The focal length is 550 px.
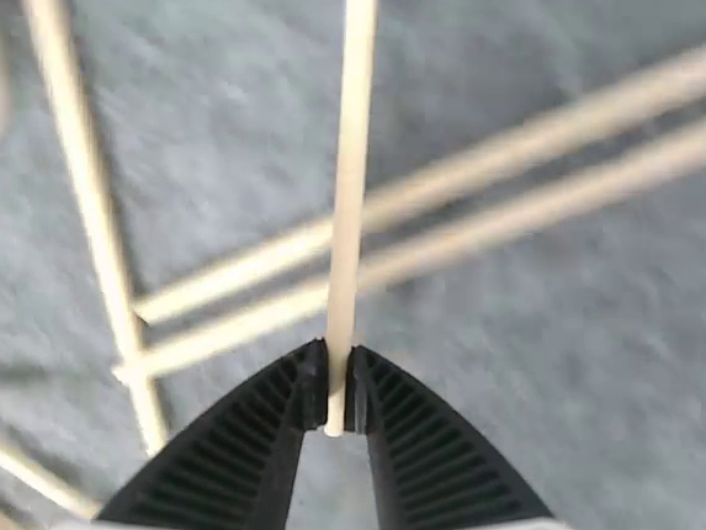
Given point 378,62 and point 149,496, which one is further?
point 378,62

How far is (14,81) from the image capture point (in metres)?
0.13

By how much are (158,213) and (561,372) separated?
112 mm

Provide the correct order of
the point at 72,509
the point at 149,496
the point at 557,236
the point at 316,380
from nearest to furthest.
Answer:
the point at 149,496 → the point at 316,380 → the point at 557,236 → the point at 72,509

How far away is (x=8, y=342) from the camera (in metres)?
0.15

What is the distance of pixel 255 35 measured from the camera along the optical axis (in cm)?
12.6

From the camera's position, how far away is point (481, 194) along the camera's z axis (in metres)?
0.13

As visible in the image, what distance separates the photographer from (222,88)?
0.427ft

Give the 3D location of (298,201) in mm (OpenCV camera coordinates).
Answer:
(-13, -16, 137)

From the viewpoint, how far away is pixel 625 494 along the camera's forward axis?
158mm

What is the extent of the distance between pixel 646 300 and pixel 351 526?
10.7 centimetres

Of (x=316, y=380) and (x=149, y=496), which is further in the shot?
(x=316, y=380)

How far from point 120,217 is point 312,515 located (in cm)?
10.2

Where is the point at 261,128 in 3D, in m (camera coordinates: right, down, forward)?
(-0.021, -0.032, 0.132)

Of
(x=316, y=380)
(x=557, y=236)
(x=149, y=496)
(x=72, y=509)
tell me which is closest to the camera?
(x=149, y=496)

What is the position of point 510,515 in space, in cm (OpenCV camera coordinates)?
(2.4, 3.8, 8.2)

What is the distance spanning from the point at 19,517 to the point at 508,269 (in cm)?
16.6

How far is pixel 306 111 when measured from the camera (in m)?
0.13

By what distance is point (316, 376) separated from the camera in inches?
4.50

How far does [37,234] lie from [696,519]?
20.0cm

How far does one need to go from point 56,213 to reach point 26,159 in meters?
0.01

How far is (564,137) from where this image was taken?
125 mm
